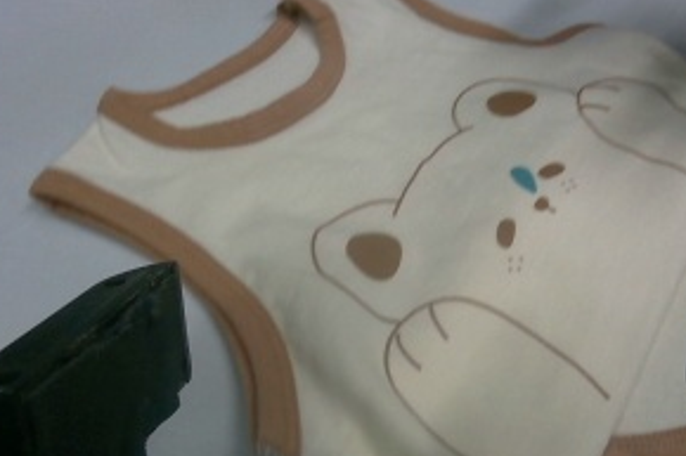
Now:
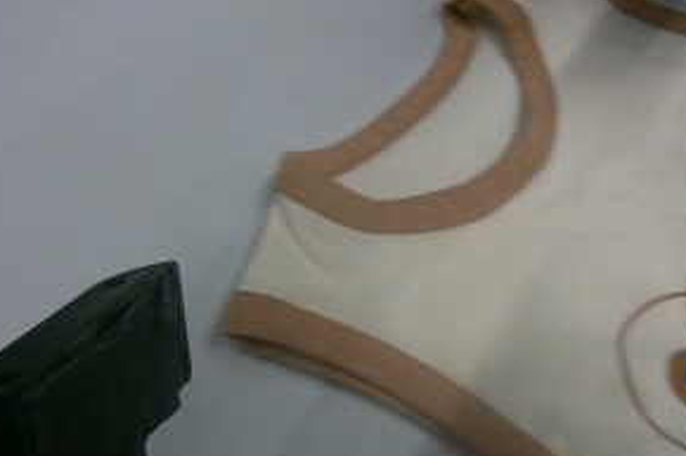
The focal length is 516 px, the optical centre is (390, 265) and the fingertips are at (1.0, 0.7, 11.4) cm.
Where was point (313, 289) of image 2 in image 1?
[109, 175]
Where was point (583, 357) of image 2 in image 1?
[293, 232]
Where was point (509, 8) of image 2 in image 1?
[318, 6]
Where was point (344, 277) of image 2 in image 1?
[136, 171]
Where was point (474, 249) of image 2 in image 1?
[238, 161]
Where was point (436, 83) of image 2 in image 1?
[251, 56]
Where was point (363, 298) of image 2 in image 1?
[146, 185]
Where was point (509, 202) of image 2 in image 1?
[277, 134]
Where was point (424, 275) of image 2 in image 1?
[195, 175]
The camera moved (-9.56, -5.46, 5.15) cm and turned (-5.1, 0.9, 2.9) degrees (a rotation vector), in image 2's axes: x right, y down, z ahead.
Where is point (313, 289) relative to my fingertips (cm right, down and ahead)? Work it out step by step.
In image 1: (109, 175)
Lens distortion: small
Without the rotation = (109, 175) rotated by (5.1, -0.9, -2.9) degrees = (88, 141)
Parallax in x = 88 − 313 = -225 px
Pixels from centre = 88 − 390 = -302 px
Depth = (focal length × move right − pixels from centre × move ahead) ÷ parallax = (516 × (-9.56) − (-302) × 5.15) ÷ (-225) = (-4932.96 − (-1555.3)) ÷ (-225) = -3377.66 ÷ (-225) = 15.0 cm
Right of the camera = (x − centre x) × depth ÷ focal length = (313 − 390) × 15.0 ÷ 516 = -2.2 cm
Down from the camera = (y − centre y) × depth ÷ focal length = (289 − 265) × 15.0 ÷ 516 = 0.7 cm
From the fingertips = (right, down, depth) − fingertips = (-2.2, 0.7, 15.0) − (1.0, 0.7, 11.4) = (-3.2, 0.0, 3.6) cm
Between the fingers? no
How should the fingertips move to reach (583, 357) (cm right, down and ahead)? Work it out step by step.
In image 1: (293, 232)
Lens distortion: small
Without the rotation = (293, 232) rotated by (5.1, -0.9, -2.9) degrees = (281, 191)
Parallax in x = 281 − 583 = -302 px
Pixels from centre = 281 − 390 = -109 px
Depth = (focal length × move right − pixels from centre × move ahead) ÷ parallax = (516 × (-9.56) − (-109) × 5.15) ÷ (-302) = (-4932.96 − (-561.35)) ÷ (-302) = -4371.61 ÷ (-302) = 14.5 cm
Right of the camera = (x − centre x) × depth ÷ focal length = (583 − 390) × 14.5 ÷ 516 = 5.4 cm
Down from the camera = (y − centre y) × depth ÷ focal length = (357 − 265) × 14.5 ÷ 516 = 2.6 cm
From the fingertips = (right, down, depth) − fingertips = (5.4, 2.6, 14.5) − (1.0, 0.7, 11.4) = (4.4, 1.9, 3.1) cm
Between the fingers? no
